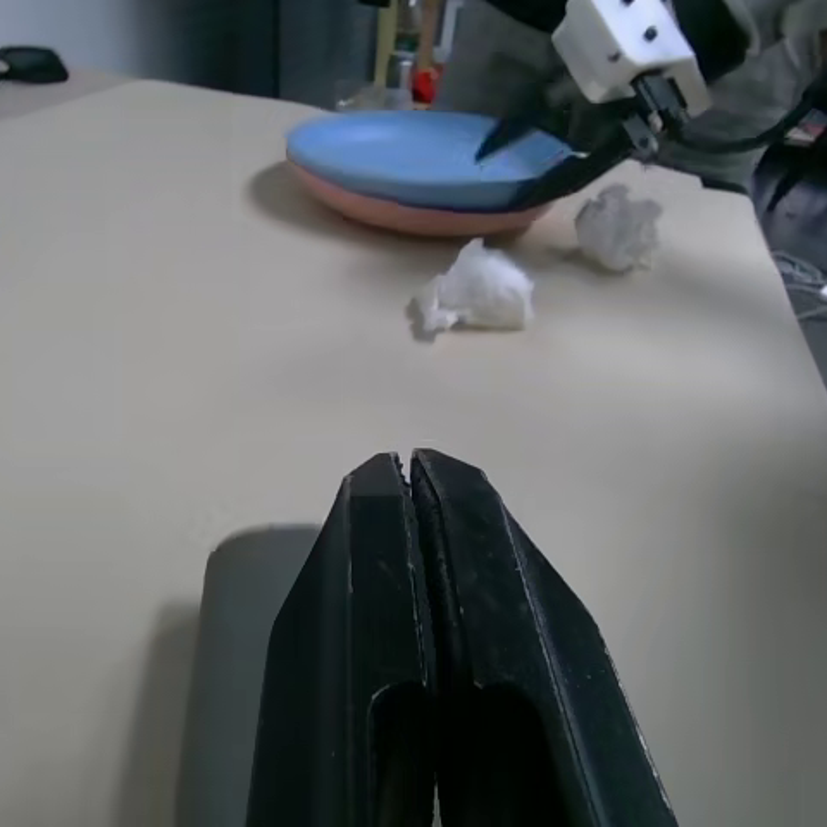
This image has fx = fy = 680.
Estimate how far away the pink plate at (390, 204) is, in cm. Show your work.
Physical size: about 13.8 cm
Opposite edges: (311, 192), (527, 227)
Size in the image = sqrt((527 - 311)^2 + (227 - 192)^2) = 219 px
Depth = focal length * physical size / size in the image = 680 * 13.8 / 219 = 42.8 cm
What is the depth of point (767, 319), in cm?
37.9
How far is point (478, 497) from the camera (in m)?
0.078
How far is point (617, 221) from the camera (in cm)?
40.7
